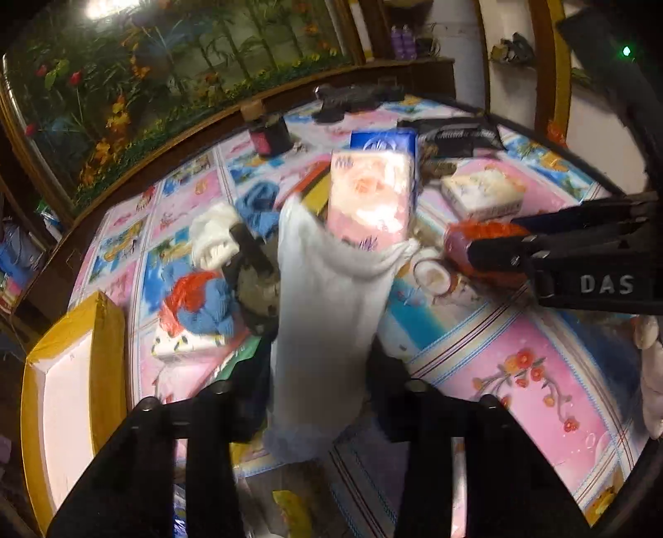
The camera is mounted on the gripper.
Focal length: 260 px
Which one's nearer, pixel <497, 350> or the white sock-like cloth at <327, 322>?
That would be the white sock-like cloth at <327, 322>.
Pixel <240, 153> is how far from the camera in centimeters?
It's about 41.0 cm away.
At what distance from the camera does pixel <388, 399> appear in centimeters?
Around 7.3 cm.
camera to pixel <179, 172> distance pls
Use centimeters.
About 46.9 cm from the camera.
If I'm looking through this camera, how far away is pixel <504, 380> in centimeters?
10.3 cm.
